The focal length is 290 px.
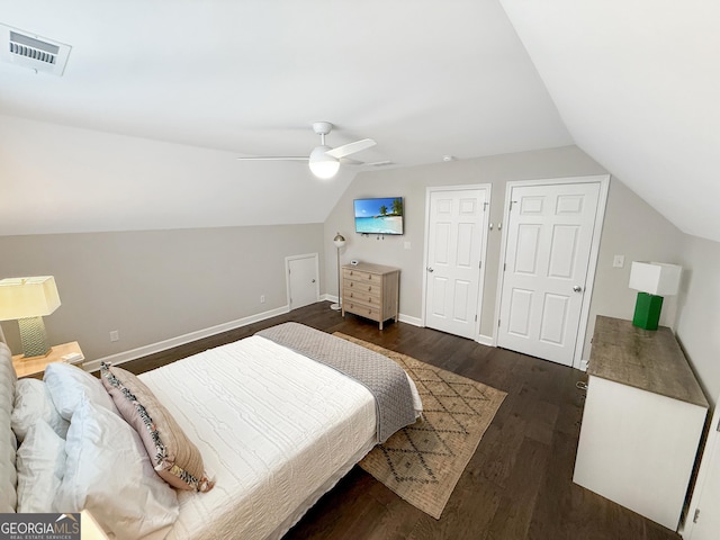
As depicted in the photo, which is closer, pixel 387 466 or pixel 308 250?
pixel 387 466

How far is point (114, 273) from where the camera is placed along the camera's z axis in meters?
3.19

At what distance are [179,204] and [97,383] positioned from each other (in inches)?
91.1

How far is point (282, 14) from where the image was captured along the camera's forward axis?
3.49ft

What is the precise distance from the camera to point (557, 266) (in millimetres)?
3121

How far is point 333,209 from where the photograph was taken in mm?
5199

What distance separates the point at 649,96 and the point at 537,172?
2.53m

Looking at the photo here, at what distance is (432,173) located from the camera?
3.85 metres

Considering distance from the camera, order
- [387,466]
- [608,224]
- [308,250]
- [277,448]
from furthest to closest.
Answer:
[308,250]
[608,224]
[387,466]
[277,448]

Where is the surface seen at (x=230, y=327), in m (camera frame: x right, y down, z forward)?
(-1.89, 0.84, 4.23)

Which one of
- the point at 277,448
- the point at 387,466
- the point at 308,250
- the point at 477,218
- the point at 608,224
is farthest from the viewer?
the point at 308,250

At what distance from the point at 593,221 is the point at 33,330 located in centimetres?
490

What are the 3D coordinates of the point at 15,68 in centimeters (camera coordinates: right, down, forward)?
(-163, -96, 138)

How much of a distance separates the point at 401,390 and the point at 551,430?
4.29 ft

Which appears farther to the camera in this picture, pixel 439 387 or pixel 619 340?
pixel 439 387

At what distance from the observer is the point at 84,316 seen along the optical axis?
3027 mm

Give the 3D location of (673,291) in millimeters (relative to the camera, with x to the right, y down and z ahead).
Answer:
(2387, 167, 2215)

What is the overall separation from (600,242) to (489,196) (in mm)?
1175

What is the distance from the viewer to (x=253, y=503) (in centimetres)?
125

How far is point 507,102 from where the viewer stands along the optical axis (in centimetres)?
188

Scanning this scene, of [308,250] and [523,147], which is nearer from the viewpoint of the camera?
[523,147]

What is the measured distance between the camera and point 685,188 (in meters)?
1.35

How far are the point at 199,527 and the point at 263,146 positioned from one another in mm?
2878
